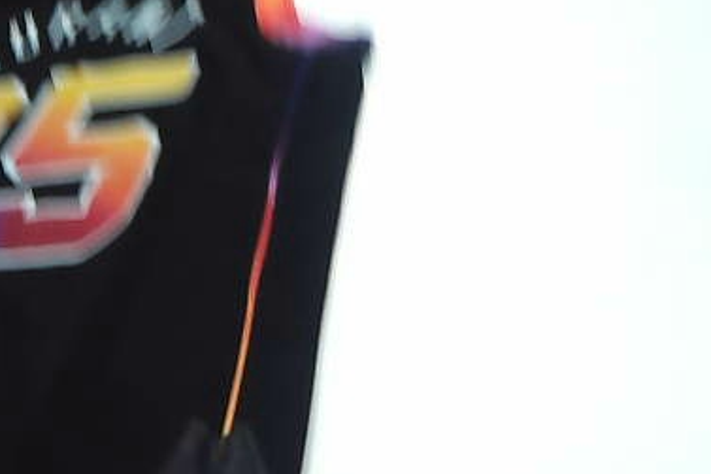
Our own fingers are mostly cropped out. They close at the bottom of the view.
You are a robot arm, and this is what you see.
### Should the hand be moved left or right to match up with the jersey at (33, 299)? Tell me briefly.
Looks like left.

